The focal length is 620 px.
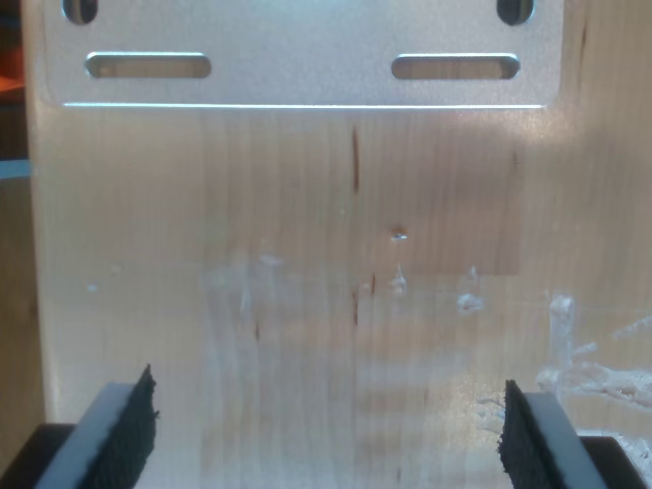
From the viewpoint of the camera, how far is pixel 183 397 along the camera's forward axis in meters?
0.175

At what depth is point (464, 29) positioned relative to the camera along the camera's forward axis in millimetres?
151

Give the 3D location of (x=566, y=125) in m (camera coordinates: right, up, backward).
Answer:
(0.060, 0.030, -0.160)

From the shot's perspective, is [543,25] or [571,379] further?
[571,379]

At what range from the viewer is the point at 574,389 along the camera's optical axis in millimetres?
172

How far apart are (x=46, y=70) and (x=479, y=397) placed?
0.469 feet

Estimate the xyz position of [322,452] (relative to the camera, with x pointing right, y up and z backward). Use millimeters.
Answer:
(-3, -59, -176)

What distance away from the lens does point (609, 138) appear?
16.0 centimetres

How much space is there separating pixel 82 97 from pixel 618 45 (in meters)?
0.136

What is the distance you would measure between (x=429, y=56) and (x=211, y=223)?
7.1 centimetres

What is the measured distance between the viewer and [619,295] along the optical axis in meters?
0.167

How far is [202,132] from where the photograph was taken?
162 mm

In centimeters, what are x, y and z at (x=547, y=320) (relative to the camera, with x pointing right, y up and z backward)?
(5.8, -2.1, -16.8)

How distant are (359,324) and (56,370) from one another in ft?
0.280

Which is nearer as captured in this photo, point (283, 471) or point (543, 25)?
point (543, 25)

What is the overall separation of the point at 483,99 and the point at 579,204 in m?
0.038

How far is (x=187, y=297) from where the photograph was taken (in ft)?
0.558

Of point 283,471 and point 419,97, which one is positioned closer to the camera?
point 419,97

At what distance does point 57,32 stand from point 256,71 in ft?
0.166

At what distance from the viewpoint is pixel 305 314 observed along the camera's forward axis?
170mm

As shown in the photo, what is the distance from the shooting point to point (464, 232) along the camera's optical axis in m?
0.165
